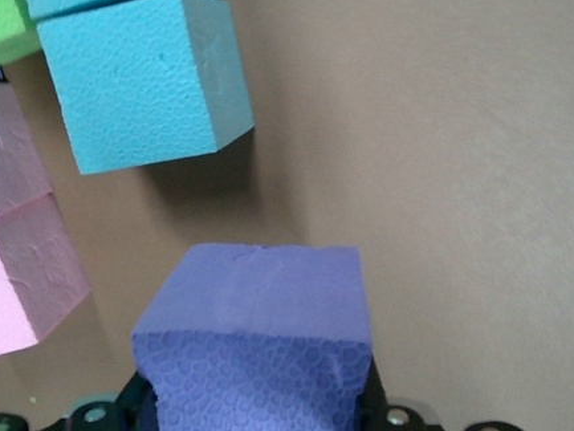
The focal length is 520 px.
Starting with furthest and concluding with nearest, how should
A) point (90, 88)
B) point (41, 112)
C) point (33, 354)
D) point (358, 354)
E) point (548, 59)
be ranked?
point (33, 354) → point (41, 112) → point (548, 59) → point (90, 88) → point (358, 354)

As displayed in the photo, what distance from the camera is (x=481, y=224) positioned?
9.60 inches

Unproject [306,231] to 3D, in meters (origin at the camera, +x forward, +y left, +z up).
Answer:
(0.260, -0.010, -0.008)

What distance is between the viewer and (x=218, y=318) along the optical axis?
0.136 m

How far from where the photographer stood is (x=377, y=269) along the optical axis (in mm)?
260

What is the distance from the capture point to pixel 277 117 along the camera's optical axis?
9.60 inches

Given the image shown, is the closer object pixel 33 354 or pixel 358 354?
pixel 358 354

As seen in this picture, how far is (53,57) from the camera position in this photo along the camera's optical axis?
0.624ft

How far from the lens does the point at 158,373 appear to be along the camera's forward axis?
0.132 meters

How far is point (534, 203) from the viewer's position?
237 millimetres

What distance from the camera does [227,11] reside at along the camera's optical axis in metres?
0.227

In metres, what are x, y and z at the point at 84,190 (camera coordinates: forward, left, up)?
(0.273, 0.108, 0.013)

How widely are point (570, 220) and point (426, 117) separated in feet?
0.273

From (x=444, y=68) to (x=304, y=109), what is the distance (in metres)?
0.066

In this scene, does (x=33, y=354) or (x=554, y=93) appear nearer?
(x=554, y=93)

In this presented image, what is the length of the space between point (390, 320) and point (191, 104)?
0.501 ft

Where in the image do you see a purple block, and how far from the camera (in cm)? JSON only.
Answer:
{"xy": [255, 381], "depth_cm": 13.2}

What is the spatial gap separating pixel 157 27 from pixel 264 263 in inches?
3.62
